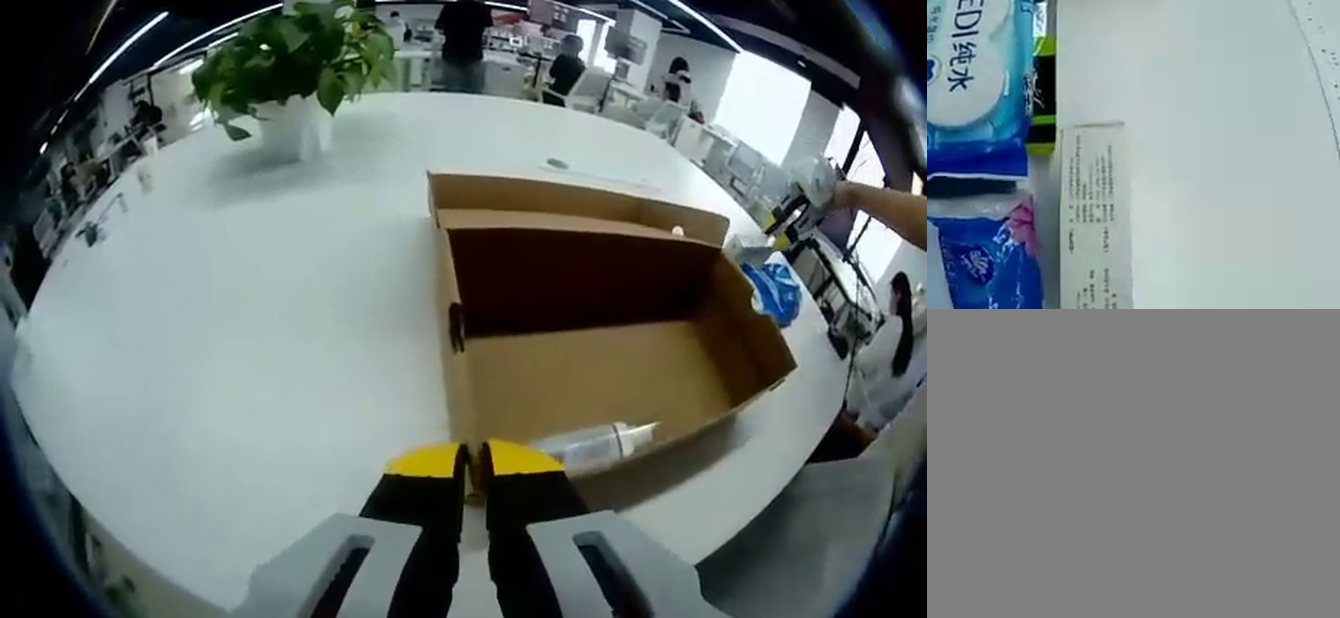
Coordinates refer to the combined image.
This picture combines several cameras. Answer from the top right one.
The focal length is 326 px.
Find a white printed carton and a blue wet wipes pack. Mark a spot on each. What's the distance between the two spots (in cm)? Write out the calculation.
White printed carton: at (1096, 261), depth ≈ 11.9 cm
Blue wet wipes pack: at (949, 62), depth ≈ 16.3 cm
Gap in the image plane ≈ 13.2 cm
Depth gap = 16.3 − 11.9 = 4.4 cm
Straight-line distance = √(gap in the image plane² + depth gap²) = √(13.2² + 4.4²) = 13.9 cm
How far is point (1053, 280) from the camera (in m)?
0.18
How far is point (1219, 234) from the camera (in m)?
0.20
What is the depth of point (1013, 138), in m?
0.16
